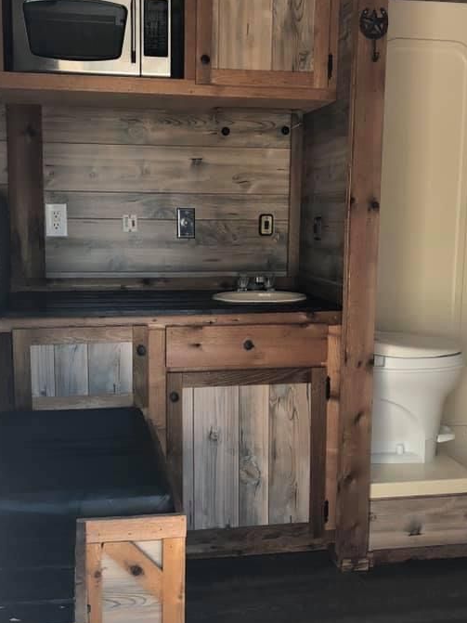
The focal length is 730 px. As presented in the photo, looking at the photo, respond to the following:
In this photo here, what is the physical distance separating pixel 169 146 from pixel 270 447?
130cm

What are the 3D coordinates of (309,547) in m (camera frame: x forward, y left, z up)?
(2.75, -0.29, -0.89)

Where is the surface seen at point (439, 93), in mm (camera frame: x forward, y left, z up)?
(3084, -855, 905)

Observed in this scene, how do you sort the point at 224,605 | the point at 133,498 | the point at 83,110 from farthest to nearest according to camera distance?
the point at 83,110
the point at 224,605
the point at 133,498

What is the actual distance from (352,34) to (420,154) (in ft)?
2.60

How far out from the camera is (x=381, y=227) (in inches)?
123

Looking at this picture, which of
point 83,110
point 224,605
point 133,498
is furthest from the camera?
point 83,110

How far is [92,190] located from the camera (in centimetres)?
299

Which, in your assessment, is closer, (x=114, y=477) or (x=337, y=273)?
(x=114, y=477)

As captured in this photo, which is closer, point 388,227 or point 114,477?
point 114,477

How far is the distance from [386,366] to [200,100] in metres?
1.19

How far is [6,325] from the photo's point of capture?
2.40 metres

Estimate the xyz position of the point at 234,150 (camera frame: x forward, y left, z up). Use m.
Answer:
(3.10, 0.00, 0.68)

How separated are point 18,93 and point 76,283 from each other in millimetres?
791

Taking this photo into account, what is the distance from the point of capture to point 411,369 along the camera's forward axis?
2.72 meters

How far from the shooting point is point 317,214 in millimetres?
2940

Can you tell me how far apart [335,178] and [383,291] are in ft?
2.11

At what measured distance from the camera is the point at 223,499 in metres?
2.63

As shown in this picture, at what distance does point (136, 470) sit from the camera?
6.21 feet

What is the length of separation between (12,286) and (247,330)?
3.36 ft

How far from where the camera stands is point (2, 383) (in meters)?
2.45

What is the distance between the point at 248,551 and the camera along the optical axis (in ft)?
8.84
